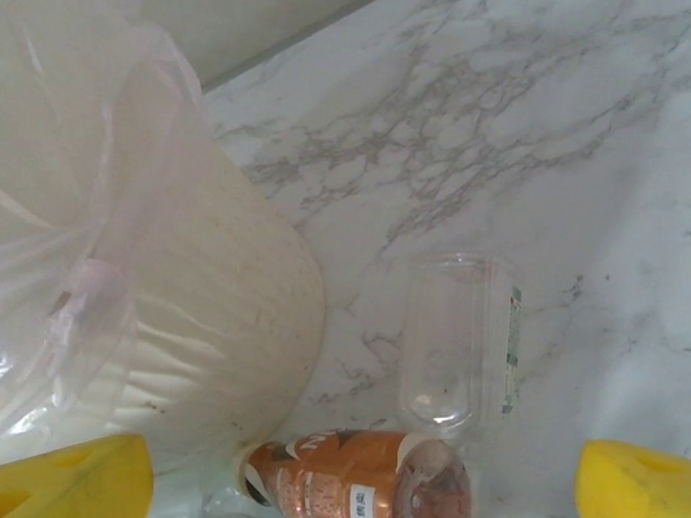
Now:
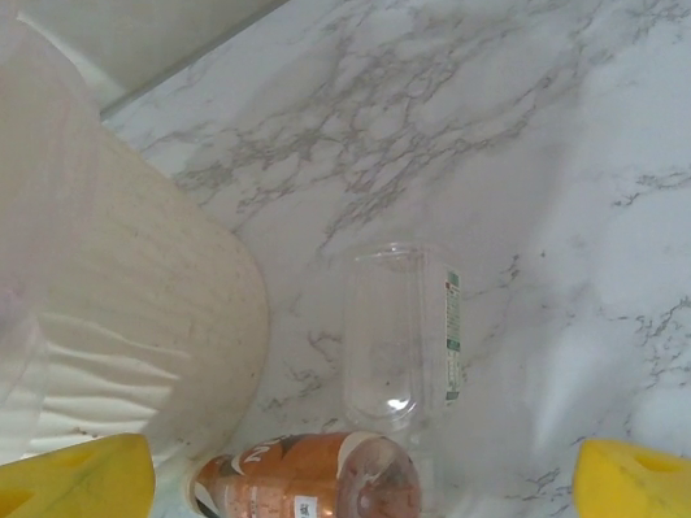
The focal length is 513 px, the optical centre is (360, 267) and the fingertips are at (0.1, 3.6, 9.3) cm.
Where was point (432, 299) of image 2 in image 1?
[496, 313]
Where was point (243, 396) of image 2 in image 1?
[295, 388]
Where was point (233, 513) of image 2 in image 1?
[284, 496]
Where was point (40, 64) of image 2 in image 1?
[166, 63]
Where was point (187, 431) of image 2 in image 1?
[241, 416]
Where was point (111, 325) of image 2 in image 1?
[188, 308]
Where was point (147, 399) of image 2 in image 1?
[211, 381]
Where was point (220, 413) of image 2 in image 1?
[272, 402]
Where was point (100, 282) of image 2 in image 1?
[184, 267]
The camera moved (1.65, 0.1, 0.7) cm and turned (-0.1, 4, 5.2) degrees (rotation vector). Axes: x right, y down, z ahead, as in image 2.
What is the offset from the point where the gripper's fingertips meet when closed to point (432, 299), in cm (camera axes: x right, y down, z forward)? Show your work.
Same point in image 1: (496, 313)
Lens distortion: small
Without the rotation = (496, 313) rotated by (0.1, -4, -5.2) degrees = (462, 301)
Disparity in x = 462 − 432 = 30 px
Pixels from centre = 462 − 360 = 102 px
Depth = (focal length × move right − pixels from centre × move ahead) ÷ disparity = (513 × 1.65 − 102 × 0.7) ÷ 30 = (846.45 − 71.4) ÷ 30 = 775.05 ÷ 30 = 25.8 cm
Right of the camera = (x − centre x) × depth ÷ focal length = (432 − 360) × 25.8 ÷ 513 = 3.6 cm
Down from the camera = (y − centre y) × depth ÷ focal length = (299 − 267) × 25.8 ÷ 513 = 1.6 cm
Offset = (right, down, depth) − fingertips = (3.6, 1.6, 25.8) − (0.1, 3.6, 9.3) = (3.5, -2.0, 16.5) cm
Is that point where the fingertips would close? no
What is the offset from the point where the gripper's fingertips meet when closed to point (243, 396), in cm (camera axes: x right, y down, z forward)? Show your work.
Same point in image 1: (295, 388)
Lens distortion: small
Without the rotation = (295, 388) rotated by (0.1, -4, -5.2) degrees = (270, 395)
Disparity in x = 270 − 243 = 27 px
Pixels from centre = 270 − 360 = -90 px
Depth = (focal length × move right − pixels from centre × move ahead) ÷ disparity = (513 × 1.65 − (-90) × 0.7) ÷ 27 = (846.45 − (-63)) ÷ 27 = 909.45 ÷ 27 = 33.7 cm
Right of the camera = (x − centre x) × depth ÷ focal length = (243 − 360) × 33.7 ÷ 513 = -7.7 cm
Down from the camera = (y − centre y) × depth ÷ focal length = (396 − 267) × 33.7 ÷ 513 = 8.5 cm
Offset = (right, down, depth) − fingertips = (-7.7, 8.5, 33.7) − (0.1, 3.6, 9.3) = (-7.8, 4.9, 24.4) cm
Is that point where the fingertips would close? no
